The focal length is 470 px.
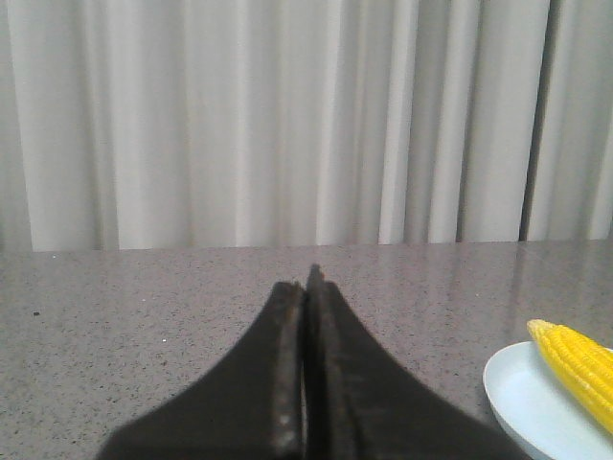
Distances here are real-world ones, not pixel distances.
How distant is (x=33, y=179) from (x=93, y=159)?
3.43 inches

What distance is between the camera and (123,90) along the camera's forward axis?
2.242ft

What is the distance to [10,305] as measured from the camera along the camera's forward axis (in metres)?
0.557

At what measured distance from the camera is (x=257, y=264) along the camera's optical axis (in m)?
0.693

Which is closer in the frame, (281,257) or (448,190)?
(281,257)

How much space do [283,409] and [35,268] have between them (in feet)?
2.332

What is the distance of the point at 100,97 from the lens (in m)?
0.706

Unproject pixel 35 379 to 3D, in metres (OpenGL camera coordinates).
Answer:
(-0.241, -0.151, -0.420)

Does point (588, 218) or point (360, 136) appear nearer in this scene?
point (360, 136)

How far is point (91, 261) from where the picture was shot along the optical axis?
697mm

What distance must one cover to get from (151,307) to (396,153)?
43.1cm

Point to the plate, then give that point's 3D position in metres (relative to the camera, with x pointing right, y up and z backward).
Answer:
[522, 393], at (0.184, -0.158, -0.405)

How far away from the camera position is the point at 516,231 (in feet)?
2.701

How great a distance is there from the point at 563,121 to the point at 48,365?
804 millimetres

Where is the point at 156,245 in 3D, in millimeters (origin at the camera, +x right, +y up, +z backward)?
(-240, -59, -750)

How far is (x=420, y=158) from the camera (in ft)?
2.563

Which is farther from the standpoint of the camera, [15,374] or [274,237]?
[274,237]

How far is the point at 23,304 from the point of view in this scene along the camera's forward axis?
1.829ft
